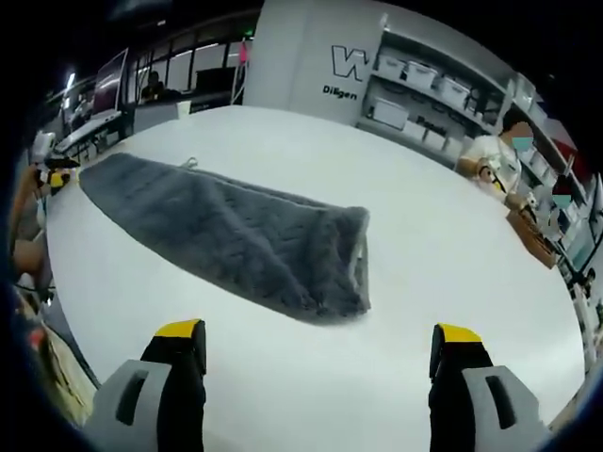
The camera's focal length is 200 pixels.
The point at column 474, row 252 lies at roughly 32 centimeters from the camera.
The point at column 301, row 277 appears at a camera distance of 20 centimeters.
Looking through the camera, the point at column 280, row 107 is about 236 centimeters away.
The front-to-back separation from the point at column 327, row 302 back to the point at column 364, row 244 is 7 centimeters.
